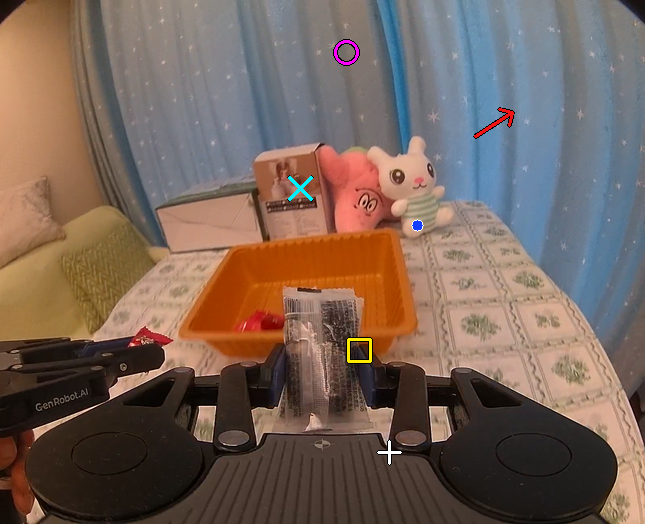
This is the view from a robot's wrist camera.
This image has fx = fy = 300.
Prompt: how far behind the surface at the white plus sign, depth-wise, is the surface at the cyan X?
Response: Approximately 525 millimetres

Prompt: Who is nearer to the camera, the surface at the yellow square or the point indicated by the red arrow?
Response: The surface at the yellow square

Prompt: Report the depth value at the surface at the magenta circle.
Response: Approximately 573 millimetres

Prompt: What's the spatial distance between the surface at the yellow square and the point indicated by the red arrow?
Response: Approximately 769 millimetres

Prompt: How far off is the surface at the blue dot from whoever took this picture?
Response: Approximately 528 millimetres

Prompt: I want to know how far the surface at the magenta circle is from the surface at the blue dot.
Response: Approximately 461 millimetres

